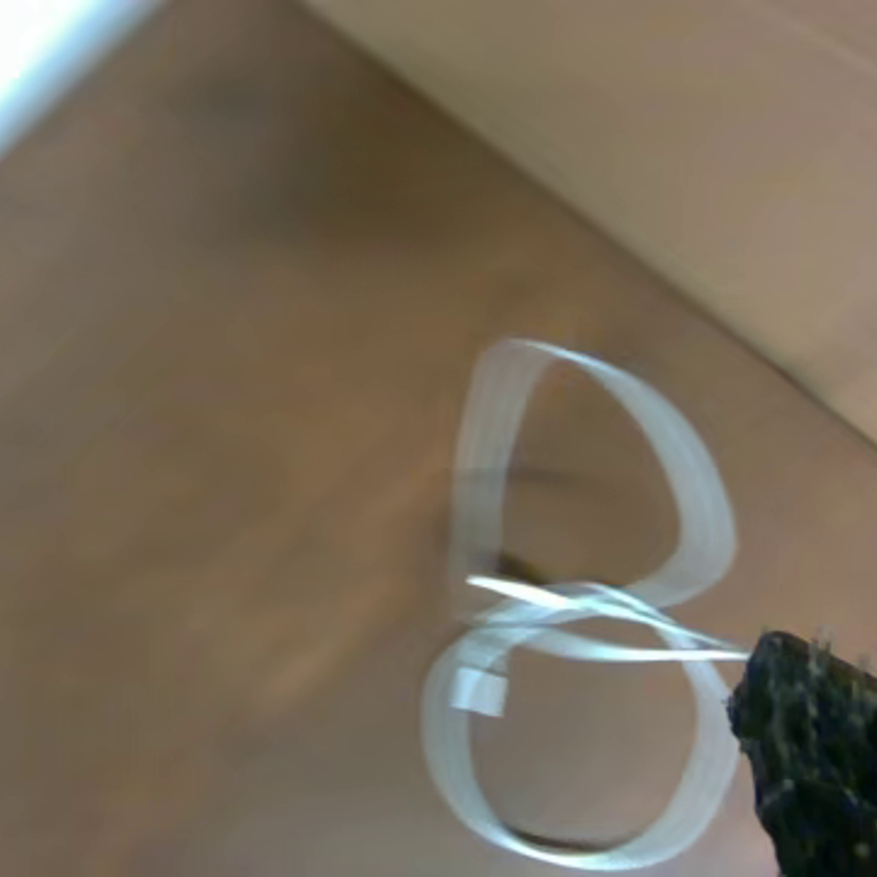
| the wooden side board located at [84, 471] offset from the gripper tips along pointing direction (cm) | 29 |
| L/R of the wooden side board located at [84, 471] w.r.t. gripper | left |
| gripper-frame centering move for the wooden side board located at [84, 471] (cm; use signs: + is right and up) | -12, -11 |
